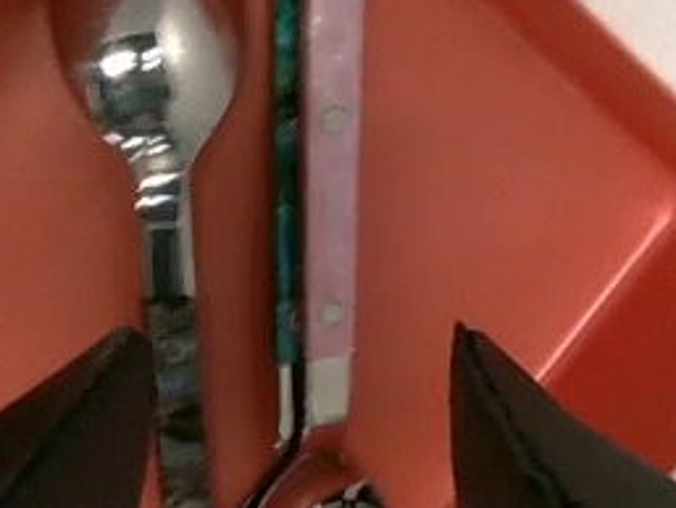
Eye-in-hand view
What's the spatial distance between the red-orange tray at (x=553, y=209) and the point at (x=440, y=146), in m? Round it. 0.04 m.
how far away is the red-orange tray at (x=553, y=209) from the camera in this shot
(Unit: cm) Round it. 27 cm.
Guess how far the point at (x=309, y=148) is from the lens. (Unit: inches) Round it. 9 in.
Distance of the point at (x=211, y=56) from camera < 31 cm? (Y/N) Y.
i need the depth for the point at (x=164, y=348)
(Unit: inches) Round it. 10 in.
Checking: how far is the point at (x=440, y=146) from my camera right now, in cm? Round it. 26 cm.
